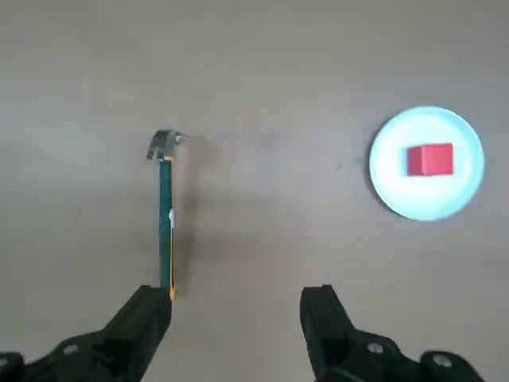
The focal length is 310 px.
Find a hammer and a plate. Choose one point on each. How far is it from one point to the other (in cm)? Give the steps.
Hammer: at (165, 211), depth ≈ 48.2 cm
Plate: at (426, 198), depth ≈ 51.9 cm
Difference across the image ≈ 43.3 cm
Depth difference = 51.9 − 48.2 = 3.7 cm
Straight-line distance = √(difference across the image² + depth difference²) = √(43.3² + 3.7²) = 43.5 cm
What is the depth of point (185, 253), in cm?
53.4
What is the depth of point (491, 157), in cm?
51.9
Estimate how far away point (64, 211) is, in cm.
53.3
